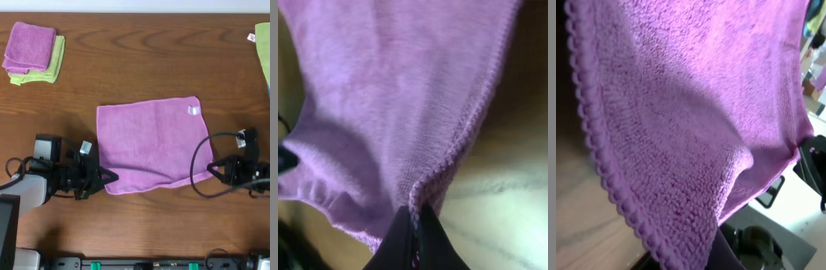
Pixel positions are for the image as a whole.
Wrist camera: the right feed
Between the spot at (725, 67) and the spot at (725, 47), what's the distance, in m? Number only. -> 0.016
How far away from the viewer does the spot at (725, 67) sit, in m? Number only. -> 0.181
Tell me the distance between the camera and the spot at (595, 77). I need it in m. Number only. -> 0.074
